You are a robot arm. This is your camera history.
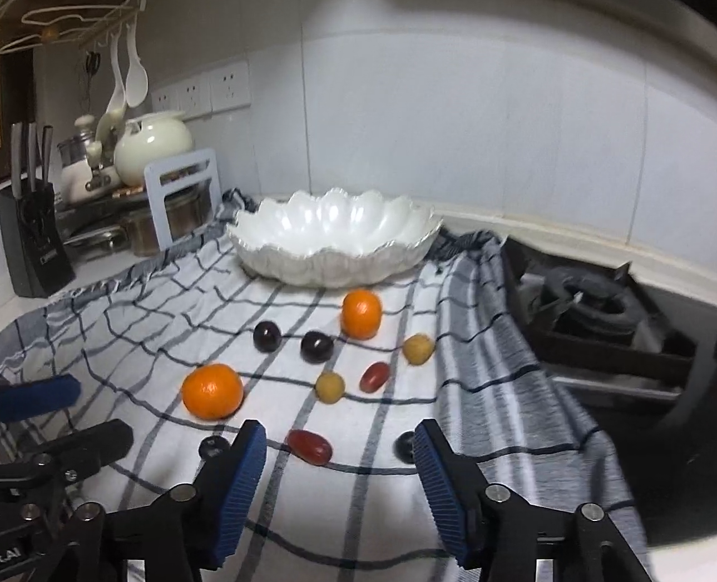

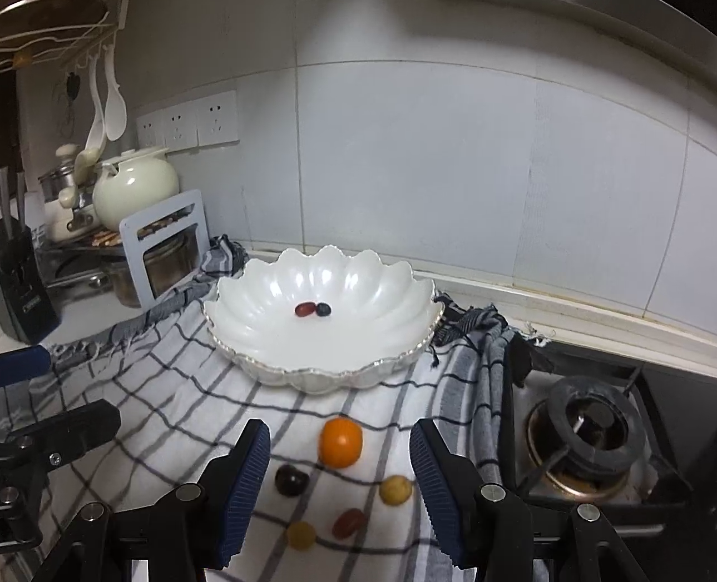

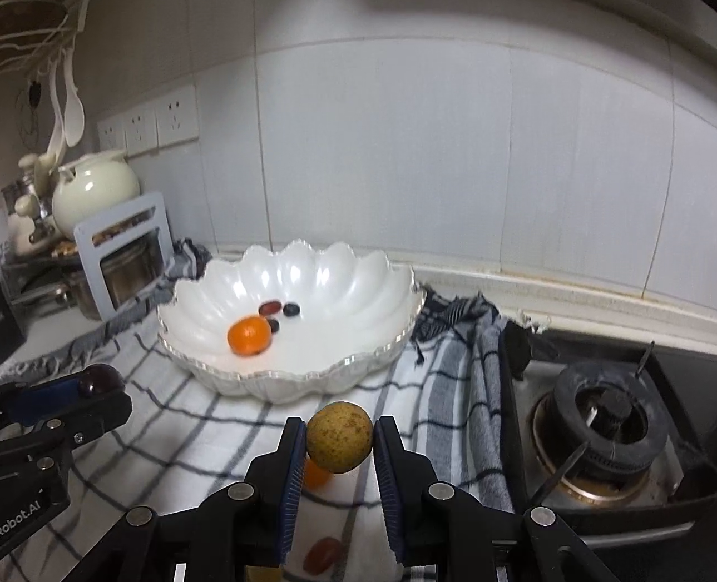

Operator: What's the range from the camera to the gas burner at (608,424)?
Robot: Estimated at 20.6 centimetres.
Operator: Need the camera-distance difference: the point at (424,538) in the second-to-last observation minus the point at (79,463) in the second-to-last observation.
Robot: Depth difference is -3.6 centimetres.
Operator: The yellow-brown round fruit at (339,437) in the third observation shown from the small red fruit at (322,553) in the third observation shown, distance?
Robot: Best guess: 12.2 centimetres.
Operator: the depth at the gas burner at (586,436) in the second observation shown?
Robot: About 24.7 centimetres from the camera.
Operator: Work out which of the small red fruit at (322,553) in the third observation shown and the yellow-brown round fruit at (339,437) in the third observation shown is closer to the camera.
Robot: The yellow-brown round fruit is the nearer one.
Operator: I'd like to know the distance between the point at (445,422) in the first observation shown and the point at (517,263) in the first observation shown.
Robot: 25.1 centimetres
